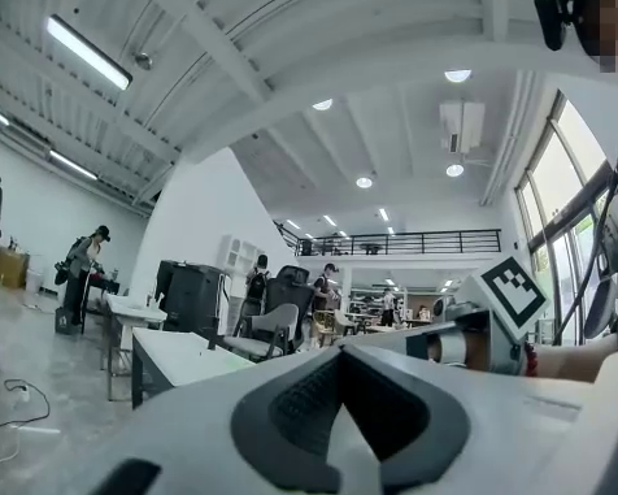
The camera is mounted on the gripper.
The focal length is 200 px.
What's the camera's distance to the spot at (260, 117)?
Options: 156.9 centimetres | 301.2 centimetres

156.9 centimetres

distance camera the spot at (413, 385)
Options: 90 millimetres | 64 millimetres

64 millimetres

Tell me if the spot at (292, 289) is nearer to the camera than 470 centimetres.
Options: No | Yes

Yes

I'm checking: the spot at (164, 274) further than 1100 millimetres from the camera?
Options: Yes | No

Yes

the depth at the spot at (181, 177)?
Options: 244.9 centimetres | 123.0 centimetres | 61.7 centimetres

244.9 centimetres

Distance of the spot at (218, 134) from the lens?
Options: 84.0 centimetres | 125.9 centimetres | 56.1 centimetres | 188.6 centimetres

188.6 centimetres

